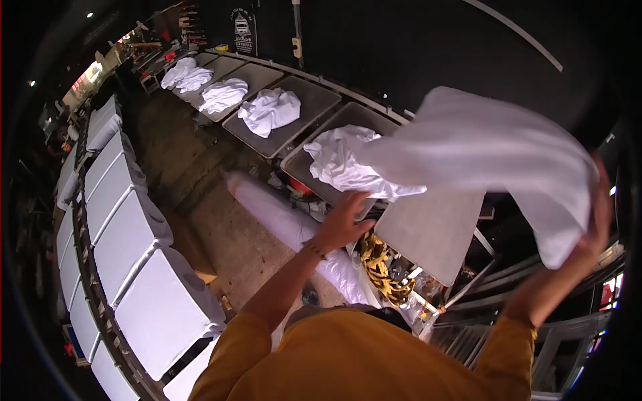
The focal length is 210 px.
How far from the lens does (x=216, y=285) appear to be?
1.349 metres

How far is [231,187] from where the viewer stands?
1.516 m

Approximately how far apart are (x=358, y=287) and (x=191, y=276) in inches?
37.12

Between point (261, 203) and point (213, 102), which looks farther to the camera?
point (261, 203)

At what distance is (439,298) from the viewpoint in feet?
4.204

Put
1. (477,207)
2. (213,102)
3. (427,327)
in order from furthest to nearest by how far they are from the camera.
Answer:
(427,327) → (213,102) → (477,207)

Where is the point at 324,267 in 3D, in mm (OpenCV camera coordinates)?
(29, 447, 1300)

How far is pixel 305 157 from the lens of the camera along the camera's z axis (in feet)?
2.780

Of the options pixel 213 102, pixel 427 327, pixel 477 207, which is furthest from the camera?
pixel 427 327

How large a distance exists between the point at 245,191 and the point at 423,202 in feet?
3.936

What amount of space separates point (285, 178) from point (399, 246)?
99.8 centimetres

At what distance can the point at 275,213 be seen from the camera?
143.6 cm

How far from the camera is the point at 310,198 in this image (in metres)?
1.391

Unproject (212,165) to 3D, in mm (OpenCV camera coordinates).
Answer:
(-1069, -337, 1812)

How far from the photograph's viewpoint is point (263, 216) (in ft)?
4.885

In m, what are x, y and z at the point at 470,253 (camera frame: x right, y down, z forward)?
(4.483, 1.612, 4.772)

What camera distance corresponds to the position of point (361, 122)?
94.3 cm

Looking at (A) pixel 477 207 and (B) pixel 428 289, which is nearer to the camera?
(A) pixel 477 207

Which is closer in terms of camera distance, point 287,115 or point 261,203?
point 287,115

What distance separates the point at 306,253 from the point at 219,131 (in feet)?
6.736

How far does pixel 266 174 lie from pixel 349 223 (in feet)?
4.909

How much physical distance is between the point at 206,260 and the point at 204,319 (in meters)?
0.993

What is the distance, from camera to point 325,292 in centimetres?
137.0
